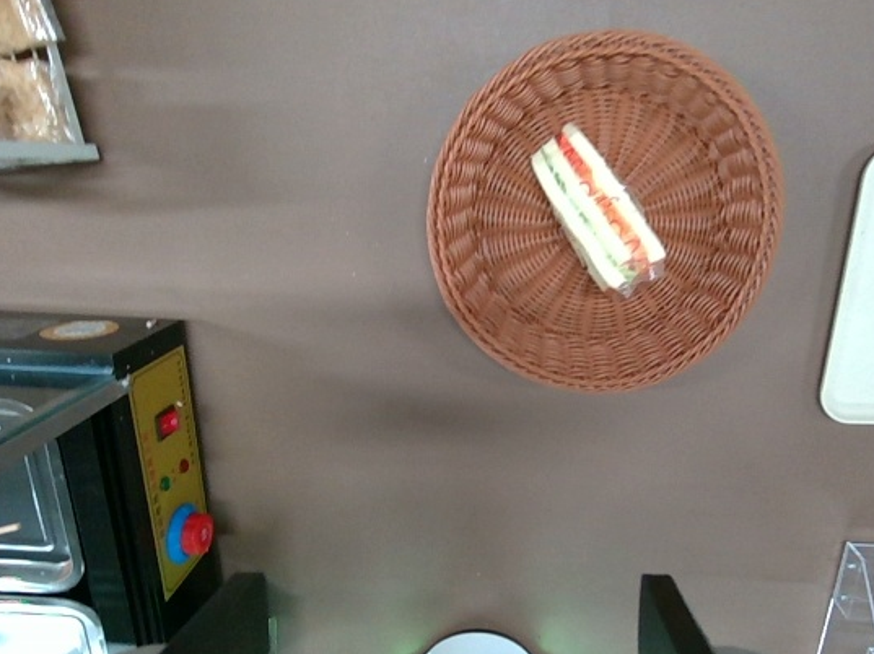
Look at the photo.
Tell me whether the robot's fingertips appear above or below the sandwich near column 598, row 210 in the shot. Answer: below
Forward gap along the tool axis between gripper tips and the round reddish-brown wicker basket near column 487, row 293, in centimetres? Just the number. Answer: 43.3
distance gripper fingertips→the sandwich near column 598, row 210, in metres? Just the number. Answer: 0.377
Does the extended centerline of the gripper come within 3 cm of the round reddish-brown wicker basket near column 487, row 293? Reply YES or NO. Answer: NO
